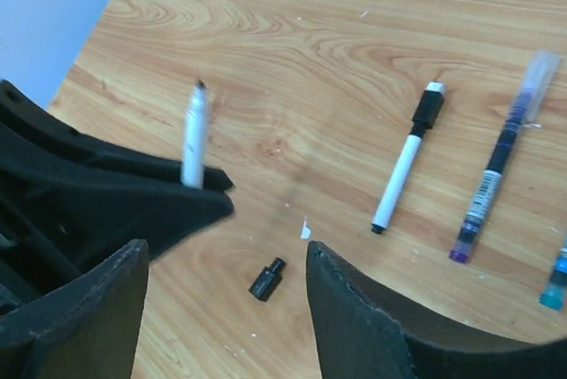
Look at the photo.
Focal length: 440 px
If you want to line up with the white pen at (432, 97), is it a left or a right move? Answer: right
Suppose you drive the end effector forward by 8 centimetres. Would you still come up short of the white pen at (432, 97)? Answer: Yes.
